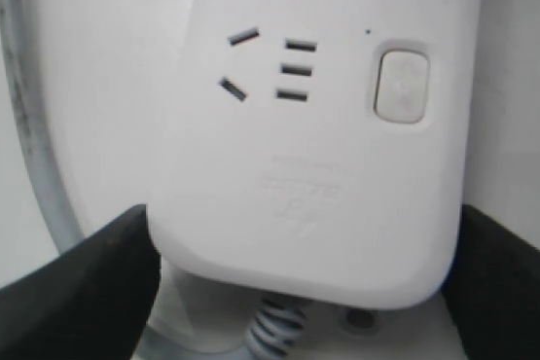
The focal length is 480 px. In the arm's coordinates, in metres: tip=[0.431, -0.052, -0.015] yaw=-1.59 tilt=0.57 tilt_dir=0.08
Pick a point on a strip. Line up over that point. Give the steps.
Strip: at (312, 173)
Spot straight below the gripper: (306, 259)
Offset right in the picture: about 0.003 m
Offset up in the picture: about 0.018 m
Picture right, in the arm's axes = (cos(yaw), sin(yaw)) = (cos(-1.59), sin(-1.59)) = (-0.019, -1.000)
Picture up, in the arm's axes = (-sin(yaw), cos(yaw)) = (1.000, -0.019)
Move = offset right * picture right + offset up * picture up = 0.003 * (-0.019, -1.000) + 0.018 * (1.000, -0.019) = (0.018, -0.003) m
New position = tip + move = (0.431, -0.052) + (0.018, -0.003) = (0.449, -0.055) m
Distance to move = sqrt(0.018^2 + (-0.003)^2) = 0.018 m
Lined up already (within 0.02 m)? 0.018 < 0.02, so yes
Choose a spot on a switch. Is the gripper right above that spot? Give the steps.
Switch: at (401, 85)
Spot straight below the gripper: (306, 259)
Offset right in the picture: about 0.020 m
Offset up in the picture: about 0.036 m
Picture right, in the arm's axes = (cos(yaw), sin(yaw)) = (cos(-1.59), sin(-1.59)) = (-0.019, -1.000)
Picture up, in the arm's axes = (-sin(yaw), cos(yaw)) = (1.000, -0.019)
Move = offset right * picture right + offset up * picture up = 0.020 * (-0.019, -1.000) + 0.036 * (1.000, -0.019) = (0.036, -0.021) m
New position = tip + move = (0.431, -0.052) + (0.036, -0.021) = (0.467, -0.073) m
Distance to move = sqrt(0.036^2 + (-0.021)^2) = 0.042 m
Lined up (within 0.02 m)? 0.042 >= 0.02, so no
